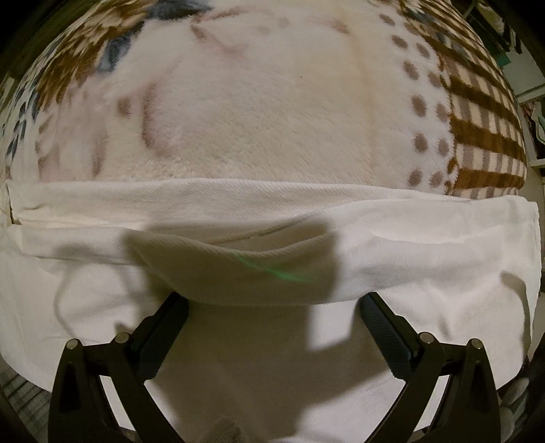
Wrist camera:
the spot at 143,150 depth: 7.9 cm
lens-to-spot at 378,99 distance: 8.9 cm
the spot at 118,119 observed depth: 7.1 cm
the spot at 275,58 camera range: 7.4 cm
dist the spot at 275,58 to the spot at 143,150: 7.6 cm
